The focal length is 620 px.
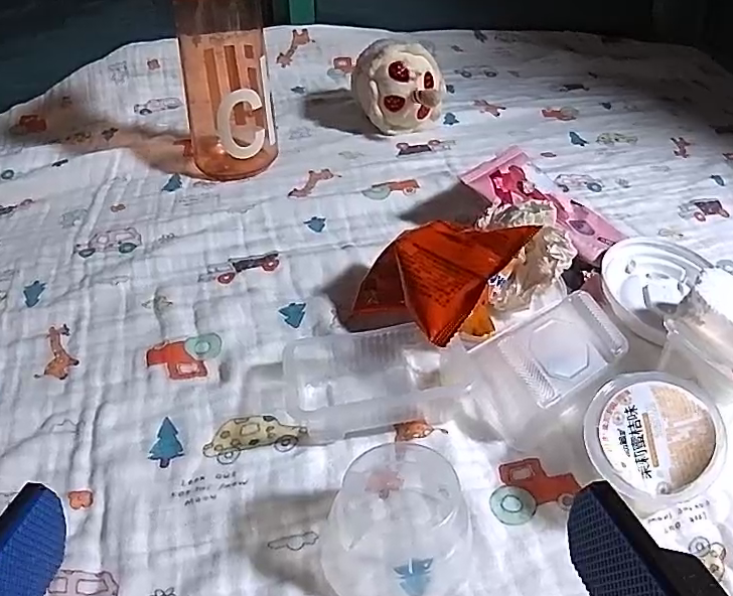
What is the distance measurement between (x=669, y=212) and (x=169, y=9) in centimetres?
56.1

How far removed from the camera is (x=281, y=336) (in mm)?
353

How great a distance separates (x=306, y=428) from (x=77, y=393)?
0.440ft

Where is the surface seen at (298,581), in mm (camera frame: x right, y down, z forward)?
(-26, 117, 235)

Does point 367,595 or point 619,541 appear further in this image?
point 367,595

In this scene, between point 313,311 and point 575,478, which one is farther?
point 313,311

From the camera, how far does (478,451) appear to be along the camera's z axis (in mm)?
288

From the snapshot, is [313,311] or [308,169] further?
[308,169]

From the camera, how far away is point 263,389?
0.322 m

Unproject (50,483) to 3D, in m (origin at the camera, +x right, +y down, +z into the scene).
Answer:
(-0.155, 0.092, 0.269)

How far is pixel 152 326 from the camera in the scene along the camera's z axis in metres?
0.364

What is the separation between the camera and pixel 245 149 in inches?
19.24

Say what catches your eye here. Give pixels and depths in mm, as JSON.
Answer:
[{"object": "white printed cloth", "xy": [132, 335], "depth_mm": 356}]

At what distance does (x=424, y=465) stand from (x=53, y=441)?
0.192 meters

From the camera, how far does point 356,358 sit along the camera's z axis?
1.110 feet

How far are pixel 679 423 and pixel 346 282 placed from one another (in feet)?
0.712

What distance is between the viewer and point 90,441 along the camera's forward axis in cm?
29.1

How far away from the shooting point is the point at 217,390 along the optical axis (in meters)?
0.322
